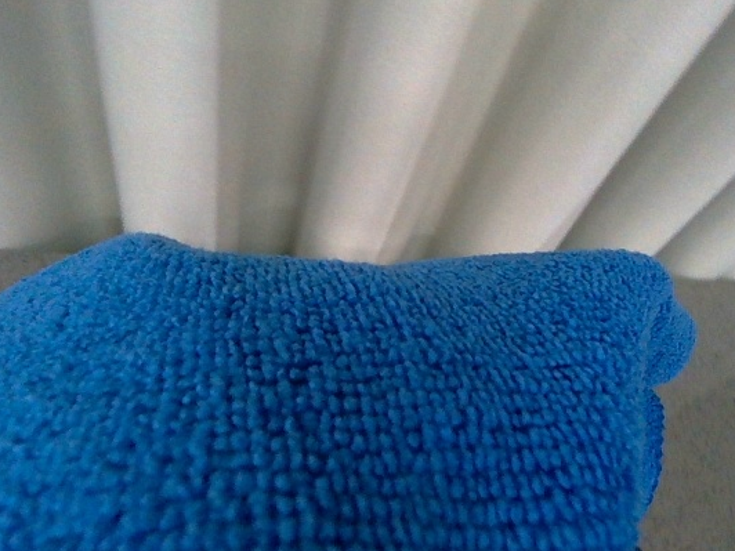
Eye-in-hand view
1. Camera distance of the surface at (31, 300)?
0.080 meters
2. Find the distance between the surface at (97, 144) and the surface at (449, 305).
0.387 meters
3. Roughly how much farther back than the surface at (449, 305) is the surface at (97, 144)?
0.315 meters
